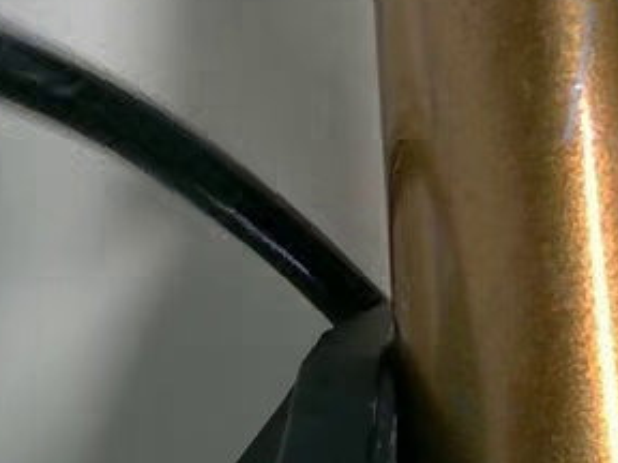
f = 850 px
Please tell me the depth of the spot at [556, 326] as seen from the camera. Around 68 mm.
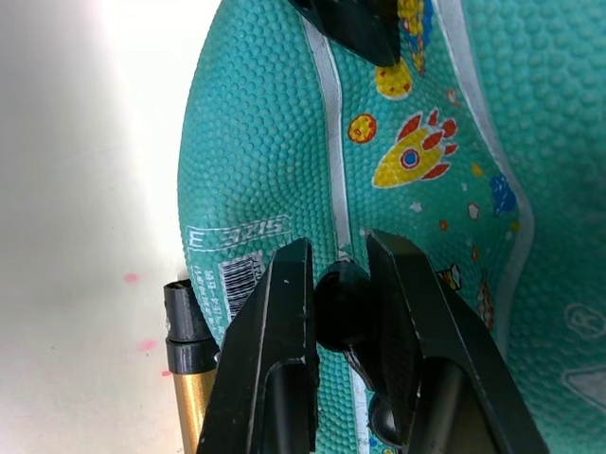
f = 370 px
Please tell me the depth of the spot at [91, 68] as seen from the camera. Around 175 mm.
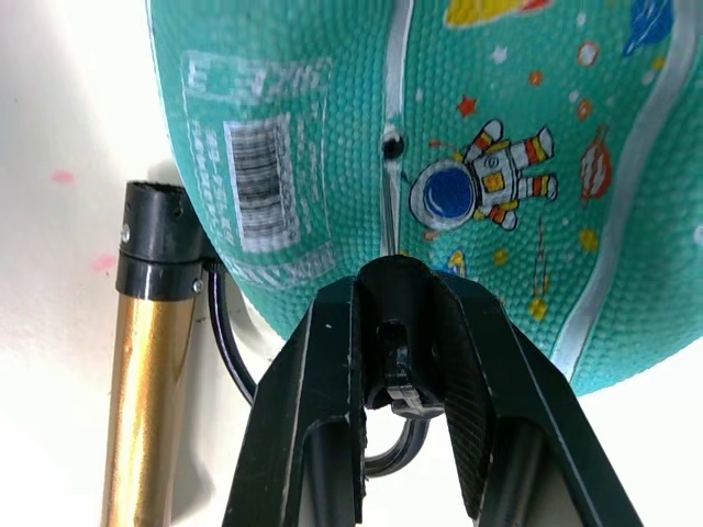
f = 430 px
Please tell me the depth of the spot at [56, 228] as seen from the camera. Around 161 mm.
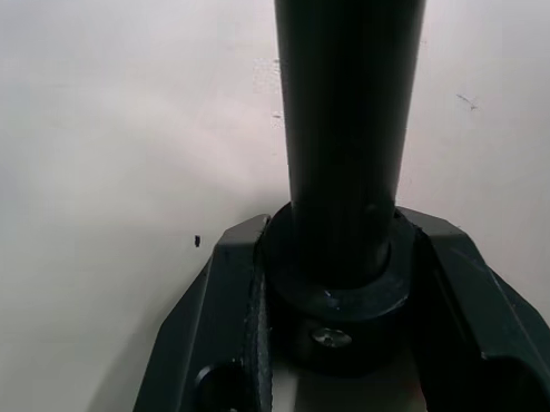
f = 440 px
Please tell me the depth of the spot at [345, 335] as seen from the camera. Around 73 mm.
